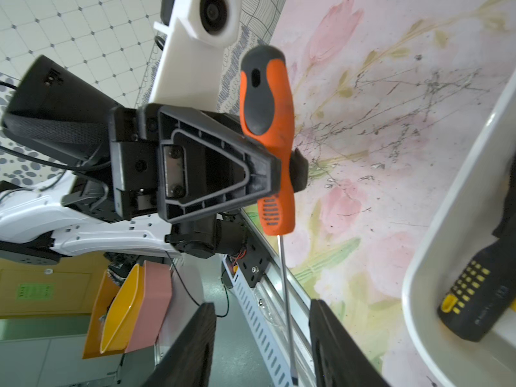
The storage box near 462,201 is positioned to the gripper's right.
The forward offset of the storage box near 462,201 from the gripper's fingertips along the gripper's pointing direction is 0.08 metres.
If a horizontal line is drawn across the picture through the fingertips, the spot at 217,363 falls below it.
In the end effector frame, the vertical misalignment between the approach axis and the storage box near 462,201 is 0.01 metres up.
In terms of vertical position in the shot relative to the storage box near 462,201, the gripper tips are further down.
